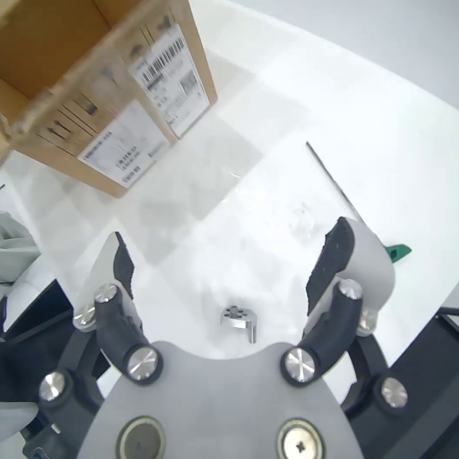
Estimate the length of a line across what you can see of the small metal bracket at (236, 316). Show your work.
Actual size ≈ 4.7 cm
Endpoints: (224, 309), (256, 330)
Size in the image = √((256 − 224)² + (330 − 309)²) = 38 px
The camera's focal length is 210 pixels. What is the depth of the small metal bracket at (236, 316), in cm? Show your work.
Distance from the camera = focal length × actual size / size in the image = 210 × 4.7 / 38 = 26.0 cm
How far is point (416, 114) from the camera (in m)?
0.27
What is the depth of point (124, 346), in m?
0.07
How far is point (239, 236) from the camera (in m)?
0.29
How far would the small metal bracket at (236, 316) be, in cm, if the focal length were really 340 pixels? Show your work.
Distance from the camera = focal length × actual size / size in the image = 340 × 4.7 / 38 = 42.1 cm
